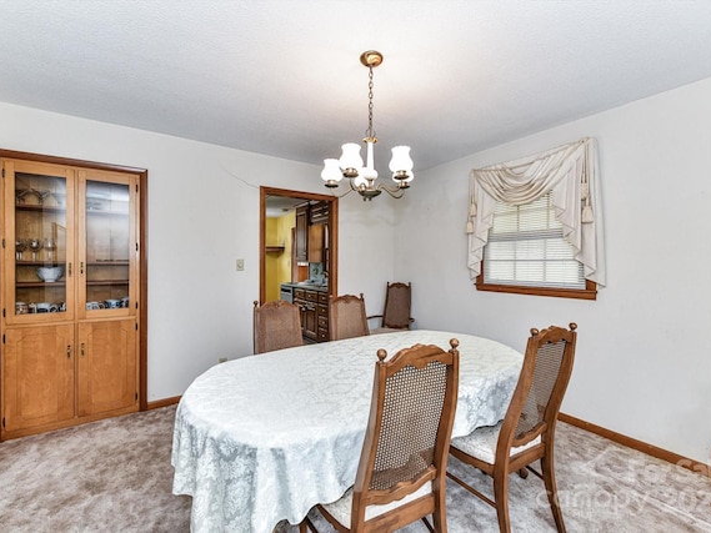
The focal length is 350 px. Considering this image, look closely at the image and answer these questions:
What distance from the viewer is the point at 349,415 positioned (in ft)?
4.55

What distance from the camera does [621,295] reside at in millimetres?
2659

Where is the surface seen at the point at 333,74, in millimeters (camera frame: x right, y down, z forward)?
(-139, -1194, 2157)

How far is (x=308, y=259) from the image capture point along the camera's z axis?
232 inches

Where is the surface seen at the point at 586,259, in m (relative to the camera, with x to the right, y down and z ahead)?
(1.85, -0.06, 2.78)

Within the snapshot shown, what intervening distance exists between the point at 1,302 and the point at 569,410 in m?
4.60

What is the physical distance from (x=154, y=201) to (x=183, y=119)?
811mm

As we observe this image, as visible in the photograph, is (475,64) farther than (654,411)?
No

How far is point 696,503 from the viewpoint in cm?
196

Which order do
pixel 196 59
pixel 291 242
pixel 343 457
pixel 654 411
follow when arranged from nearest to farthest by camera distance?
pixel 343 457 < pixel 196 59 < pixel 654 411 < pixel 291 242

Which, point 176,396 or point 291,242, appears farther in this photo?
point 291,242

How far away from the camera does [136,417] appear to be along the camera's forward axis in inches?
118

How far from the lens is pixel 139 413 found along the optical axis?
3083 millimetres

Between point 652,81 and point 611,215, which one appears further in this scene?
point 611,215

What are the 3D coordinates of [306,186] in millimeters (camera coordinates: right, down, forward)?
(-569, -936, 4065)

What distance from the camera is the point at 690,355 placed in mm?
2318

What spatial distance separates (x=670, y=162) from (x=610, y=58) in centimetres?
96

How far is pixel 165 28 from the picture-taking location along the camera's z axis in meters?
1.75

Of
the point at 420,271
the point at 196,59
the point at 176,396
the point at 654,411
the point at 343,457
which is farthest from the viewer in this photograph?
the point at 420,271

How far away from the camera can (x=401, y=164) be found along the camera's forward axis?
2065 millimetres

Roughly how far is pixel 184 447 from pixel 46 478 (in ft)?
5.14

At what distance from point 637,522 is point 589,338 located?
1.35 m

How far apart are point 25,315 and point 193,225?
1419mm
